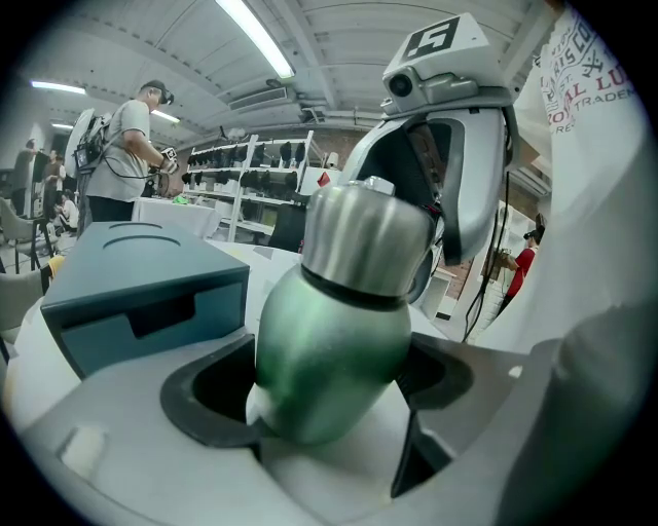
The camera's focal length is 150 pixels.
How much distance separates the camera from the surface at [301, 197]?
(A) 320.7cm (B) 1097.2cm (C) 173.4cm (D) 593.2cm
C
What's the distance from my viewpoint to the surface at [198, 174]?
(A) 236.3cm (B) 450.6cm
A
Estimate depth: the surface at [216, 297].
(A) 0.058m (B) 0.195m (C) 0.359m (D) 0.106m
D
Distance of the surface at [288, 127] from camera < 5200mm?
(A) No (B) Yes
B
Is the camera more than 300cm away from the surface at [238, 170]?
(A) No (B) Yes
A
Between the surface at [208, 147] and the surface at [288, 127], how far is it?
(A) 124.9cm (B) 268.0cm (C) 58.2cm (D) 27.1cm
B
